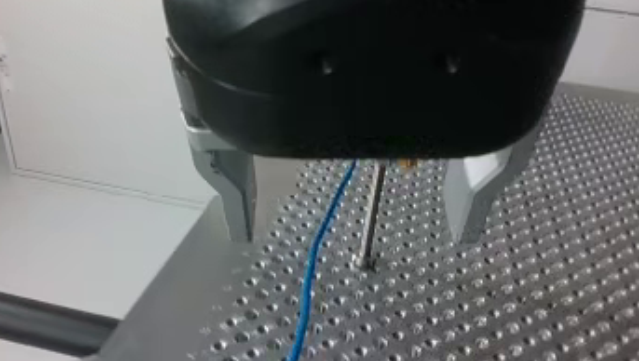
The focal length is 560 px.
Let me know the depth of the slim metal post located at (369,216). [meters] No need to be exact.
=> 0.39 meters
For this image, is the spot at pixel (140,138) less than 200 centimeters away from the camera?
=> yes
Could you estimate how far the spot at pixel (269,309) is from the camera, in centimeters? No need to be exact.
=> 36 centimeters
